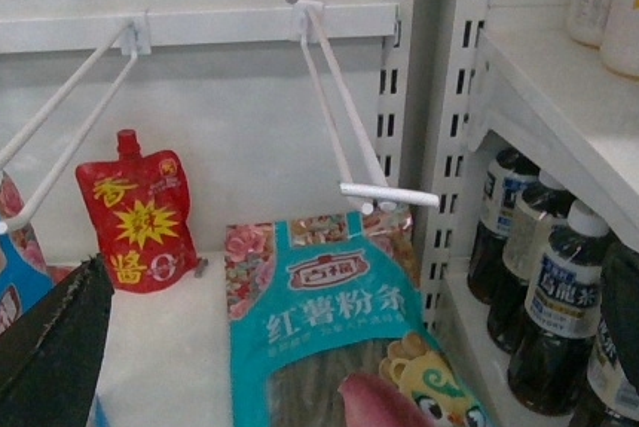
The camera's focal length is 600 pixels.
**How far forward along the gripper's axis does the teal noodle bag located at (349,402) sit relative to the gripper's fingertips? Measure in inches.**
7.9

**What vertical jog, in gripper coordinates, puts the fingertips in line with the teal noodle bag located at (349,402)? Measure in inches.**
down: 12.0

